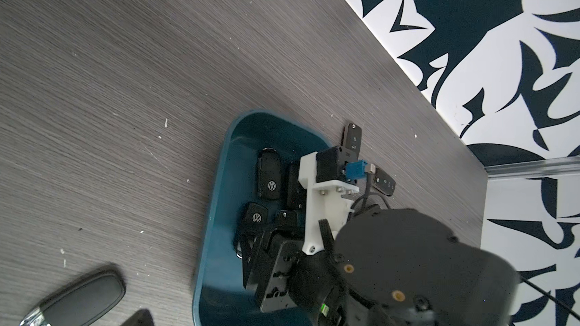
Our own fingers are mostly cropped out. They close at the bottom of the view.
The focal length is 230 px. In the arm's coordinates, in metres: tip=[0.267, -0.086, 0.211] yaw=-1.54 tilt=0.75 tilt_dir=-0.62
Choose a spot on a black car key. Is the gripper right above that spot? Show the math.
Black car key: at (75, 306)
Going straight down, the gripper lands at: (174, 256)
Offset right in the image ≈ -0.088 m
Offset up in the image ≈ -0.034 m
Image right, in the arm's axes = (cos(yaw), sin(yaw)) = (cos(-1.54), sin(-1.54)) = (0.031, -1.000)
Image up, in the arm's axes = (-sin(yaw), cos(yaw)) = (1.000, 0.031)
Move = offset right * image right + offset up * image up = -0.088 * (0.031, -1.000) + (-0.034) * (1.000, 0.031) = (-0.037, 0.087) m
Goal = tip + move = (0.267, -0.086) + (-0.037, 0.087) = (0.230, 0.001) m
Distance to move = sqrt((-0.037)^2 + 0.087^2) = 0.095 m
Lined up (within 0.02 m)? 0.095 >= 0.02, so no
